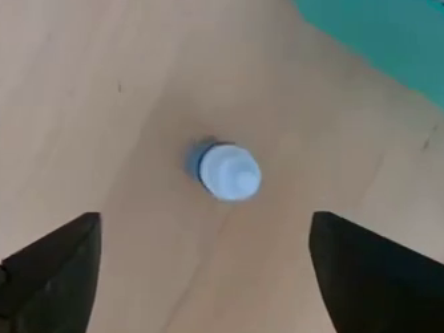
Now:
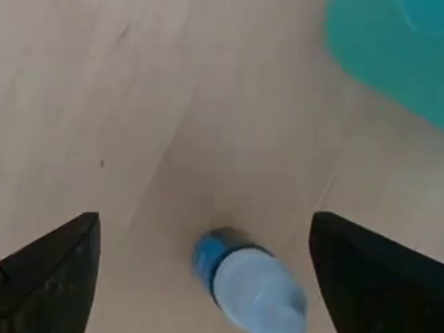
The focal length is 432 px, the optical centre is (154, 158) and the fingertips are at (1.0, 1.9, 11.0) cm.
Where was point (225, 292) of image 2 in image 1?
[207, 174]
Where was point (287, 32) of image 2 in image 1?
out of view
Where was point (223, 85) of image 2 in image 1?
[210, 30]
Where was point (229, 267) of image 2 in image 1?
[209, 157]
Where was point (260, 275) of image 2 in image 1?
[229, 161]
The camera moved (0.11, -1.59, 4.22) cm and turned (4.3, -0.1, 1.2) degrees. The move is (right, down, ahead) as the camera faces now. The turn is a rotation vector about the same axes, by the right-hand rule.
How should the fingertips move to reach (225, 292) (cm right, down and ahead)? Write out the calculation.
In image 1: (207, 174)
Lens distortion: small
With the camera's turn undone = (207, 174) rotated by (-4.3, 0.1, -1.2) degrees = (209, 205)
Shift in y = 205 - 292 = -87 px
Pixels from centre = 205 - 158 = 47 px
Depth = (focal length * move down - pixels from centre * move ahead) / shift = (432 * (-1.59) - 47 * 4.22) / (-87) = (-686.88 - 198.34) / (-87) = -885.22 / (-87) = 10.2 cm
Right of the camera = (x - centre x) * depth / focal length = (225 - 154) * 10.2 / 432 = 1.7 cm
Down from the camera = (y - centre y) * depth / focal length = (292 - 158) * 10.2 / 432 = 3.2 cm
From the fingertips = (right, down, depth) - fingertips = (1.7, 3.2, 10.2) - (1.0, 1.9, 11.0) = (0.7, 1.3, -0.8) cm
Would the fingertips close on that exact spot? yes
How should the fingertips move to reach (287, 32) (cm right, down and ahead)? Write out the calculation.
In image 1: out of view, so can't triangulate
Depth by eye ≈ 13.1 cm
Right of the camera = (x - centre x) * depth / focal length = (287 - 154) * 13.1 / 432 = 4.0 cm
Down from the camera = (y - centre y) * depth / focal length = (32 - 158) * 13.1 / 432 = -3.8 cm
From the fingertips = (right, down, depth) - fingertips = (4.0, -3.8, 13.1) - (1.0, 1.9, 11.0) = (3.0, -5.7, 2.1) cm
Would the fingertips close on that exact spot? no
